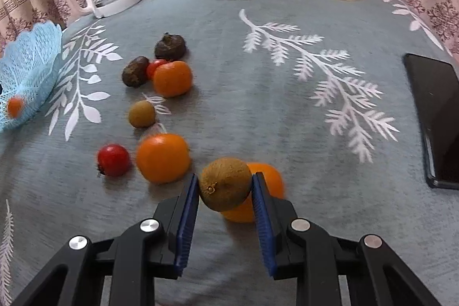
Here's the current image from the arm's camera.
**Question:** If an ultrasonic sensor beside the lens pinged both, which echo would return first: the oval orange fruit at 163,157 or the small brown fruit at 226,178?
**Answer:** The small brown fruit

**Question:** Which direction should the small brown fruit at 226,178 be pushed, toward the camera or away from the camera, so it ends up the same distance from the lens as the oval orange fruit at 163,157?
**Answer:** Away from the camera

